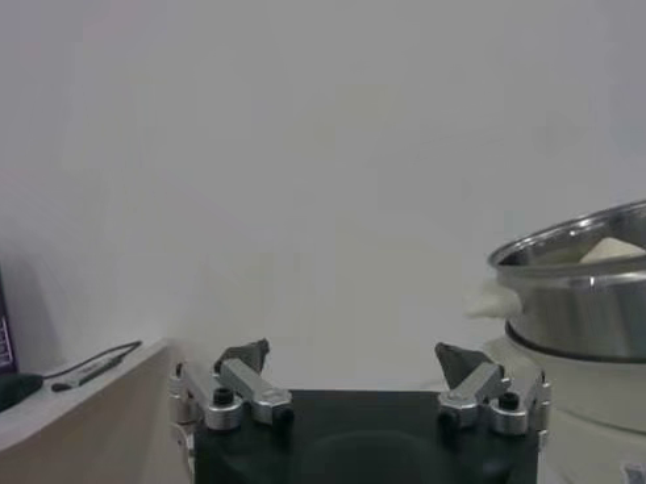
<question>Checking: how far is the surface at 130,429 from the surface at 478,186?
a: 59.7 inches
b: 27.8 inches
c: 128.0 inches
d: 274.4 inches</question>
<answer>b</answer>
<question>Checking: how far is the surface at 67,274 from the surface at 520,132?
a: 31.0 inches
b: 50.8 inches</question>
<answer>a</answer>
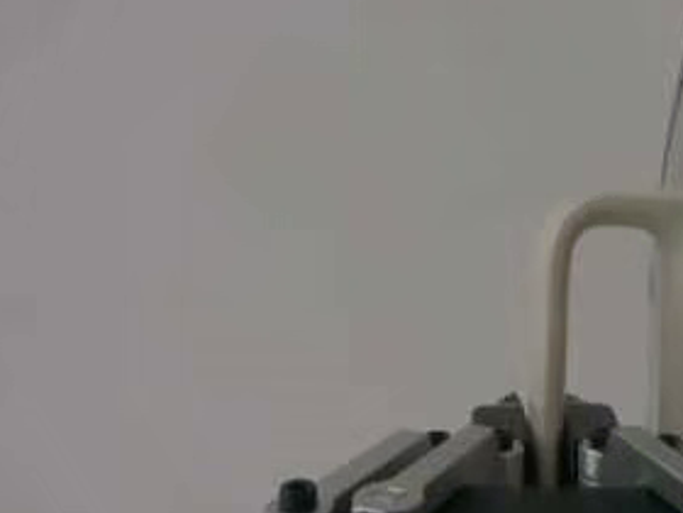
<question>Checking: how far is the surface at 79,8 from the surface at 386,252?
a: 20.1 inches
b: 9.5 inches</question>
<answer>b</answer>
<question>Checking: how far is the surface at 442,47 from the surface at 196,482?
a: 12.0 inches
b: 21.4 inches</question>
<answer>a</answer>
